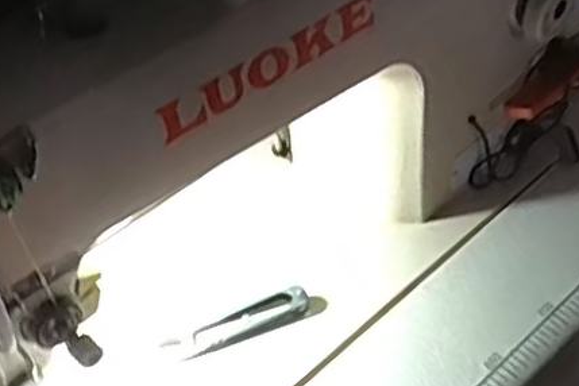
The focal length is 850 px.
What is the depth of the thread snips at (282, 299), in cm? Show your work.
Edges: (159, 344), (309, 298)
Physical size ~ 9.6 cm
Size in the image = sqrt((309 - 159)**2 + (344 - 298)**2) = 157 px
Depth = focal length * physical size / size in the image = 850 * 9.6 / 157 = 52.0 cm
